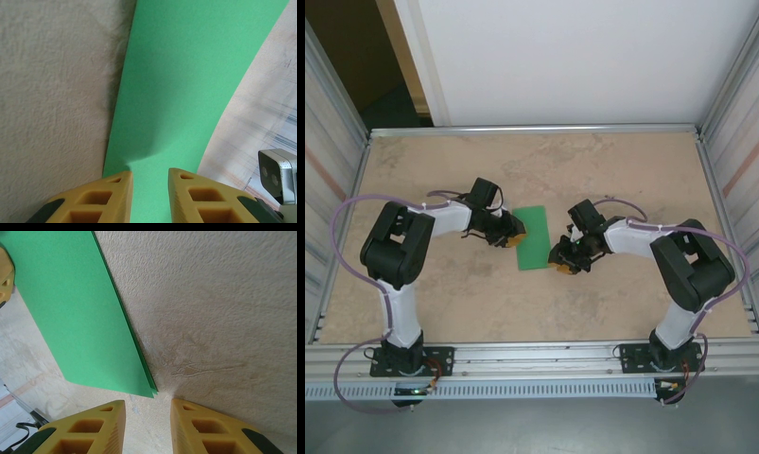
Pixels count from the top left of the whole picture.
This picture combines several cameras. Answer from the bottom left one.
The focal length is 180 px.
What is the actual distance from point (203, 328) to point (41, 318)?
12.6cm

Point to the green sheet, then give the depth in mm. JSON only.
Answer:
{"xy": [69, 310], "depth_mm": 106}

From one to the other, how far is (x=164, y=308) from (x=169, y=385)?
1.54 inches

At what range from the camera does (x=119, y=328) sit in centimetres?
8.7

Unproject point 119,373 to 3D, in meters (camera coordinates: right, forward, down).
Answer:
(-0.017, 0.109, 0.019)

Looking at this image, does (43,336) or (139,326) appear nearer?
(139,326)

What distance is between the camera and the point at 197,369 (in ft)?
0.24

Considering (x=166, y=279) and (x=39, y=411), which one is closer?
(x=166, y=279)

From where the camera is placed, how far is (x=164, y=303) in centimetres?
6.6

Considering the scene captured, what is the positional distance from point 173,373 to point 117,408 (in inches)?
1.14

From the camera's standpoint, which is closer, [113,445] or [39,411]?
[113,445]

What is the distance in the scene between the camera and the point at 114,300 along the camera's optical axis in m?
0.08

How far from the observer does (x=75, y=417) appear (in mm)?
72

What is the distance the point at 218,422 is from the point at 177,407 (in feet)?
0.06

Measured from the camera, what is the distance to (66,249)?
0.266ft

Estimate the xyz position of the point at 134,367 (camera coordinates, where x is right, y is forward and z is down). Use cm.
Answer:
(-0.7, 9.6, 1.4)

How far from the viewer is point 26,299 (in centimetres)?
13.6

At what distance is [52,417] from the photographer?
1.118ft
